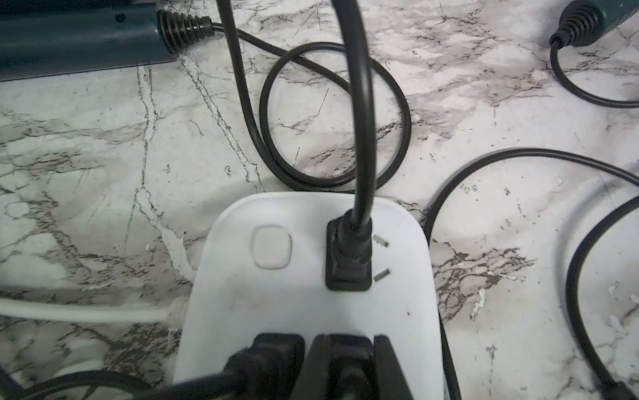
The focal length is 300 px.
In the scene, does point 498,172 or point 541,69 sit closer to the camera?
point 498,172

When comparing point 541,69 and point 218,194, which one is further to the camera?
point 541,69

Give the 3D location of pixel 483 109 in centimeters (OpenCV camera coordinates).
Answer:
(10.6, -5.4, 18.4)

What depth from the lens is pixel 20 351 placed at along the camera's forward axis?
14.0 centimetres

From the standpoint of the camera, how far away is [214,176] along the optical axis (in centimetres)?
16.7

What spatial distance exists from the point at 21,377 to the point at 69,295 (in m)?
0.03

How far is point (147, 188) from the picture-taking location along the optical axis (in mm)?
165

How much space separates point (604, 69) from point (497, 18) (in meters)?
0.08

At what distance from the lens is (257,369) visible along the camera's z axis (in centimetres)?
7.5

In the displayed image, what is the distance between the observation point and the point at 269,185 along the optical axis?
0.17 meters

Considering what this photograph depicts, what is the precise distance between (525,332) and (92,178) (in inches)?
8.88

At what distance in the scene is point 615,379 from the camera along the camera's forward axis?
0.13 m

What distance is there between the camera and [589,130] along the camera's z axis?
17.8cm

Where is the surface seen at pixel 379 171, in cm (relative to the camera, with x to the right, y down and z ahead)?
(3.5, -1.5, 16.7)

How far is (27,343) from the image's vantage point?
0.14 meters

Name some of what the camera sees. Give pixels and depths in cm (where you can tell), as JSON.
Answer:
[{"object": "white power strip", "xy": [305, 276], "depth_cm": 10.8}, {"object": "black plug", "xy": [350, 371]}]

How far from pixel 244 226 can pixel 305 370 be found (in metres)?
0.06

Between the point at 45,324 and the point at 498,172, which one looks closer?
the point at 45,324
